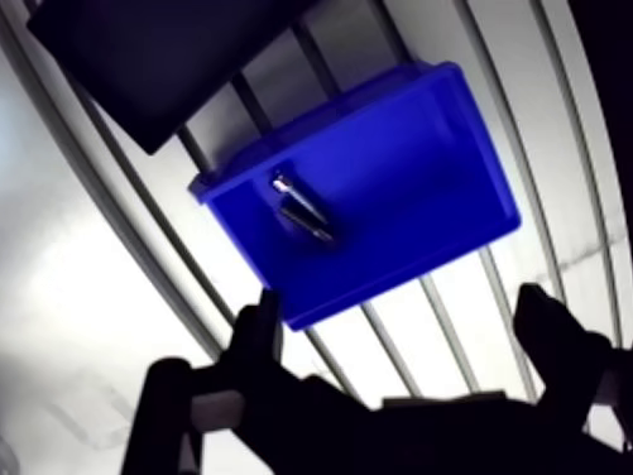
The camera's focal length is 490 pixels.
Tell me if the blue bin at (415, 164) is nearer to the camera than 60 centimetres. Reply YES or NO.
YES
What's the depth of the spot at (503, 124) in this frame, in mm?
313 millimetres
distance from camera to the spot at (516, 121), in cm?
30.6 centimetres
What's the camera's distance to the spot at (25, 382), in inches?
15.7 inches
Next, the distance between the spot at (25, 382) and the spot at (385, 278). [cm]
36.5 centimetres
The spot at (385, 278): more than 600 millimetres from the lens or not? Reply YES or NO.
NO
